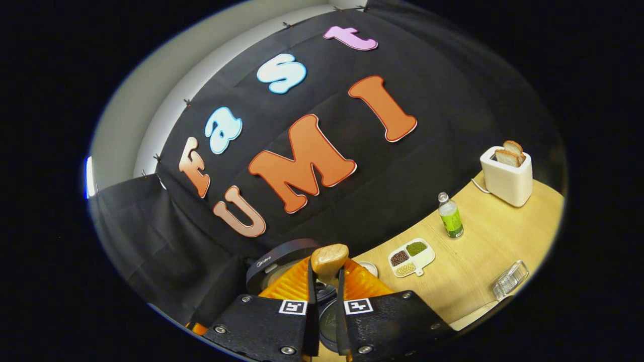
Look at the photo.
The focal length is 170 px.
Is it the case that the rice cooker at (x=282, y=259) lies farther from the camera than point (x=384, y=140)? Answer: No
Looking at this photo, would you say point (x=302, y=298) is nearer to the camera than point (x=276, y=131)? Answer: Yes
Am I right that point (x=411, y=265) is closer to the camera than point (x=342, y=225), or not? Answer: Yes
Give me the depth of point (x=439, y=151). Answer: Roughly 53.3 cm
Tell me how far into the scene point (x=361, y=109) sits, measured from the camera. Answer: Roughly 52.9 cm
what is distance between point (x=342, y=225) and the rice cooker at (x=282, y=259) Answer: Roughly 47.5 cm
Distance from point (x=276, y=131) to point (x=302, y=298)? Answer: Roughly 62.4 cm
